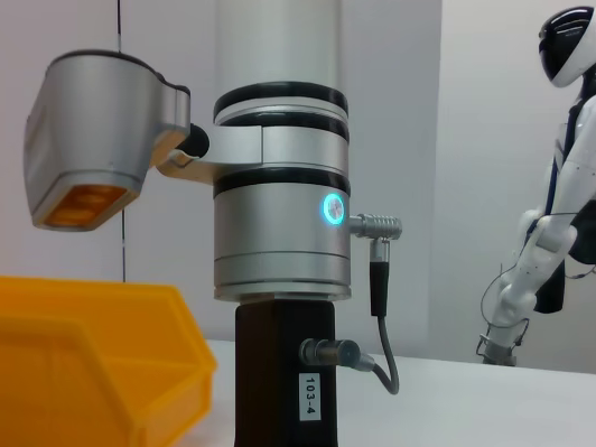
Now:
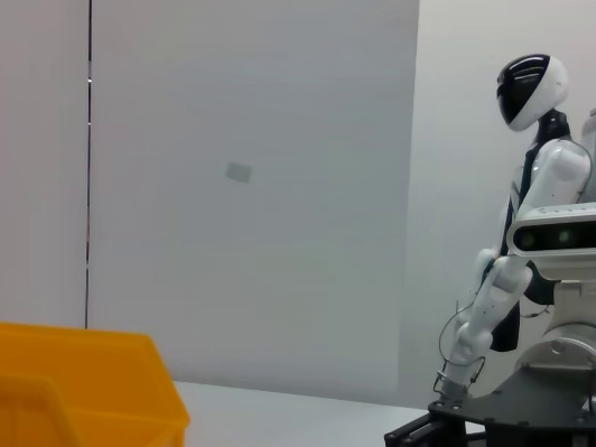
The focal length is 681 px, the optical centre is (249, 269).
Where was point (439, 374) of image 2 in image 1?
[482, 338]
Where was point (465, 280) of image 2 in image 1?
[509, 243]
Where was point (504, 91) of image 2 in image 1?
[546, 46]
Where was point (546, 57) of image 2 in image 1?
[590, 9]
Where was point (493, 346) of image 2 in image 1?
[537, 308]
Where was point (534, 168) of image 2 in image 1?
[579, 125]
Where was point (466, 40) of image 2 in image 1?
out of view
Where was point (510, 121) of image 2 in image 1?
[552, 77]
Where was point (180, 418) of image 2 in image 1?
[208, 363]
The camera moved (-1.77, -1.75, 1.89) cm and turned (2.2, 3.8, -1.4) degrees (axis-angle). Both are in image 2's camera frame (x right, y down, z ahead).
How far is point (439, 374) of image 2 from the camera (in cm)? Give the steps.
Match in image 1: (482, 338)
Lens distortion: small
Without the rotation = (482, 338) rotated by (-2.2, -3.8, 1.4) degrees = (432, 368)
Shift in x = 432 − 439 = -7 px, too small to triangulate
Estimated depth ≈ 203.4 cm
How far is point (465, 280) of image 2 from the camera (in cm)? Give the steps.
Match in image 1: (509, 243)
Lens distortion: small
Without the rotation = (509, 243) rotated by (-2.2, -3.8, 1.4) degrees = (459, 275)
Shift in x = 459 − 465 = -6 px, too small to triangulate
Estimated depth ≈ 232.4 cm
